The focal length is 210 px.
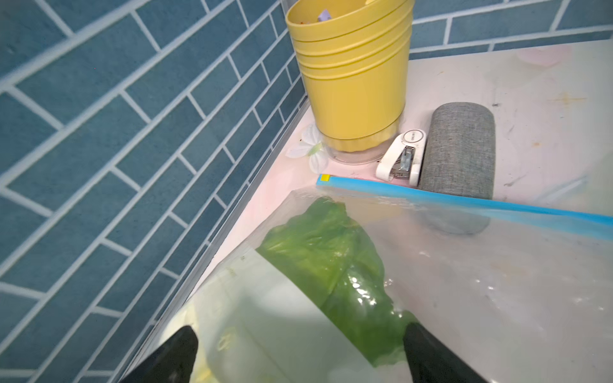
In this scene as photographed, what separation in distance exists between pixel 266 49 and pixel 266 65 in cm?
2.5

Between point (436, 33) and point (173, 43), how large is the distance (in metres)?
0.385

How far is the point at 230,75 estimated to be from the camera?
35.8 cm

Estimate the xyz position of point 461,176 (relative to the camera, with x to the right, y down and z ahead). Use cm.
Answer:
(15.0, -2.5, 19.9)

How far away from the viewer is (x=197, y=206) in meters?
0.352

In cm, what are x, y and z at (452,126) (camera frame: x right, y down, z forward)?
(16.4, -7.9, 23.0)

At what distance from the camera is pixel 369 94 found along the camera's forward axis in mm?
207

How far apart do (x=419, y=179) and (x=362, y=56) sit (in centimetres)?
12.3

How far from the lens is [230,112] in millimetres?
372

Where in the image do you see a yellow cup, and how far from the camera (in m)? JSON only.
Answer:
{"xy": [351, 83], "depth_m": 0.198}

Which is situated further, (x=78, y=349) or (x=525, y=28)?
(x=525, y=28)

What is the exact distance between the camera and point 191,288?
0.267m

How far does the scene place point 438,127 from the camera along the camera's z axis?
0.771ft

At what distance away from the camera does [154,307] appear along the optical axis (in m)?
0.317

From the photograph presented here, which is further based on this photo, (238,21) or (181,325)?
(238,21)

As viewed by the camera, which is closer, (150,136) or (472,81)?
(150,136)

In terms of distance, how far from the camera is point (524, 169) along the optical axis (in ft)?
0.701

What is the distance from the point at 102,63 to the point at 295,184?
0.794ft
